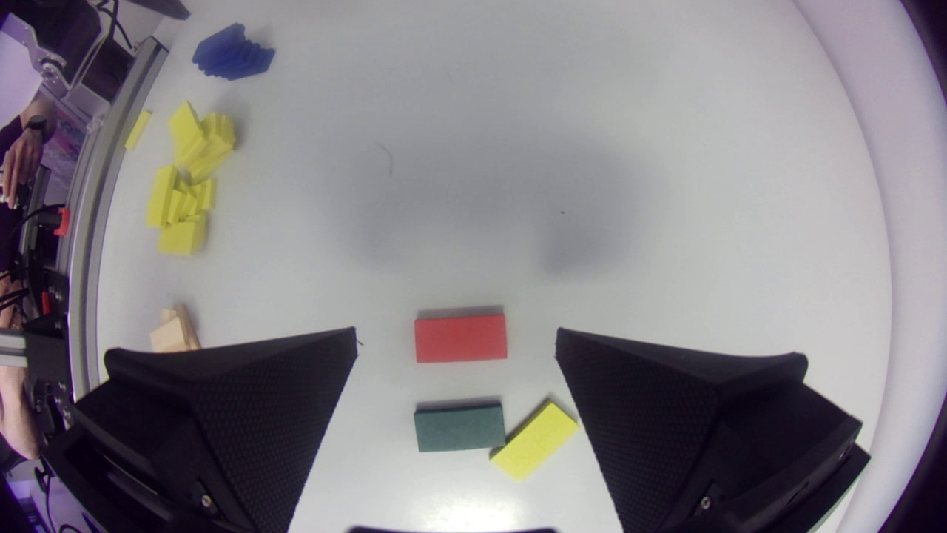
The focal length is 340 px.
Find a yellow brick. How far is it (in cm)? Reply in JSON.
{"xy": [533, 440], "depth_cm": 13.9}
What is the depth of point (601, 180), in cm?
16.6
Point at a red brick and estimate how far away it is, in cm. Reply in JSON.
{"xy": [460, 337], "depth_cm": 15.1}
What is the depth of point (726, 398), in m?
0.038
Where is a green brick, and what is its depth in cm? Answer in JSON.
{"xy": [460, 426], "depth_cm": 14.3}
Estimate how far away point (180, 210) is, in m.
0.163
